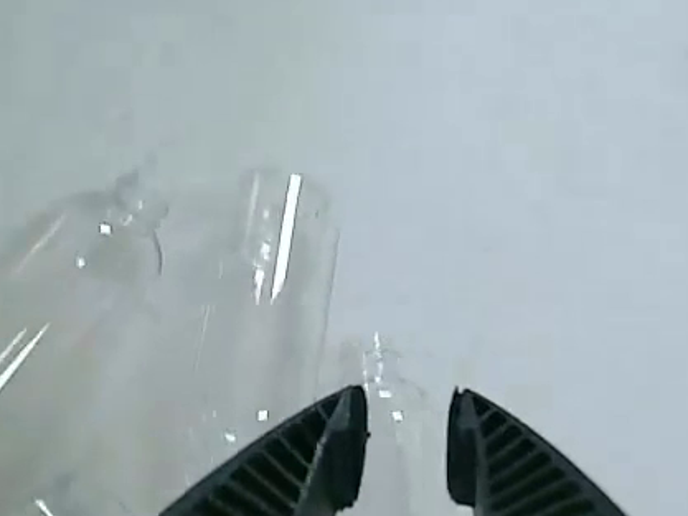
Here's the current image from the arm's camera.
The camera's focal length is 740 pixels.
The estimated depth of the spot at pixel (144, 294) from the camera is 0.28 m.
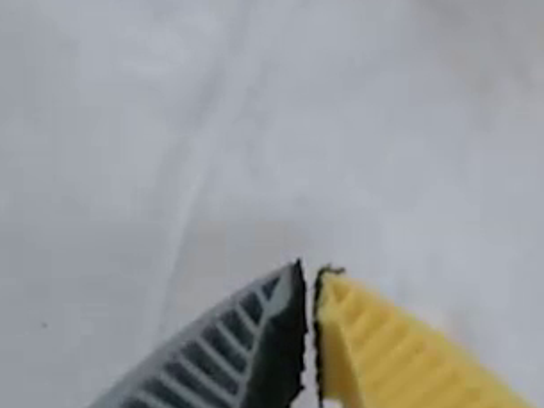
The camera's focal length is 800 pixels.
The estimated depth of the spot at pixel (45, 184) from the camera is 0.17 m.
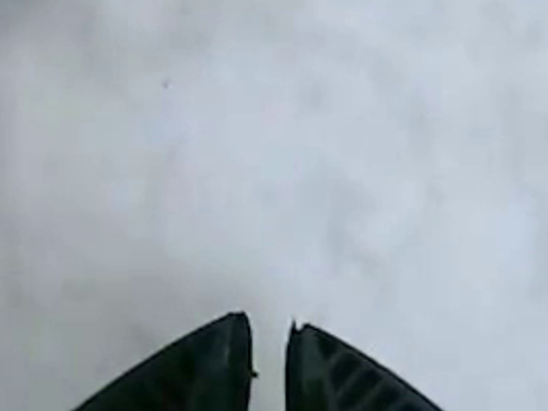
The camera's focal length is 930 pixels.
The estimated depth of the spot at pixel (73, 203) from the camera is 0.16 m.
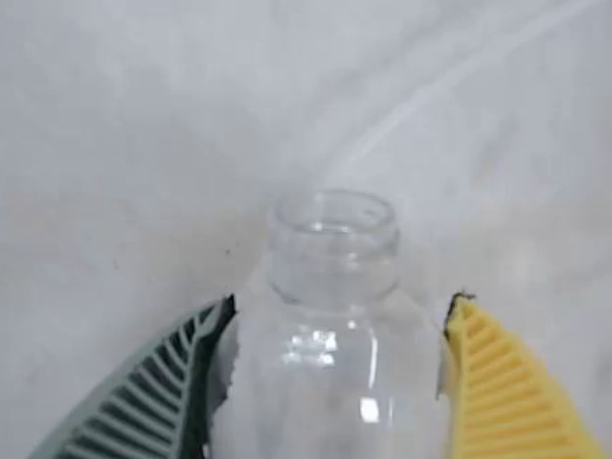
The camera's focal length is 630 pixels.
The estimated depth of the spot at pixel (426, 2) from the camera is 0.13 m.
